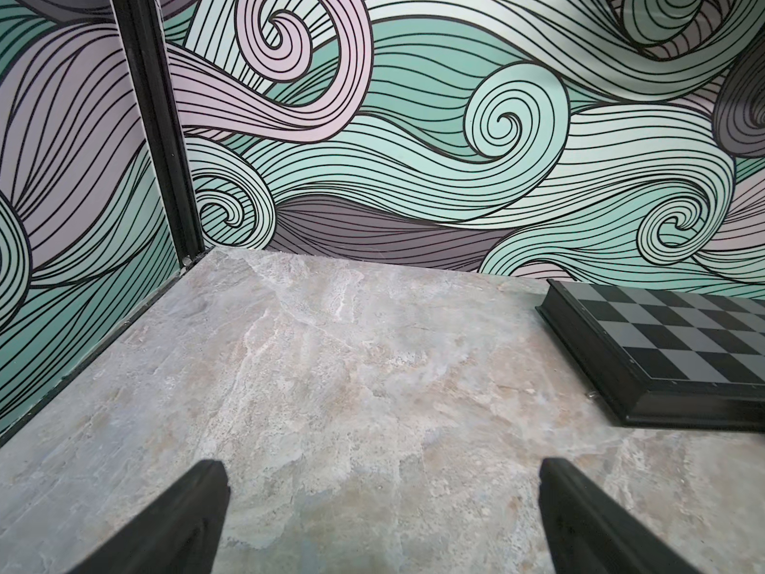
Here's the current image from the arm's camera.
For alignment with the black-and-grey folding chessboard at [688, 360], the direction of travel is right.
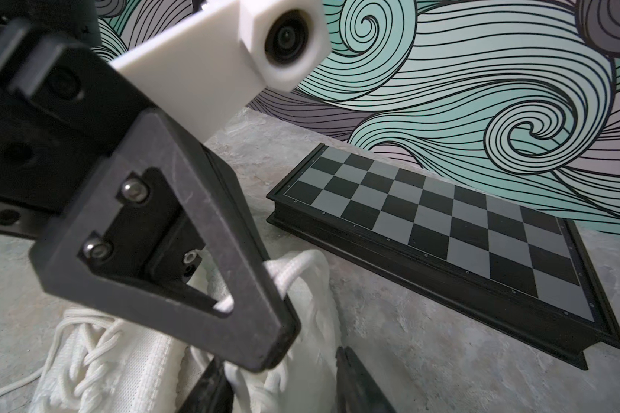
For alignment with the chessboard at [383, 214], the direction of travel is right.
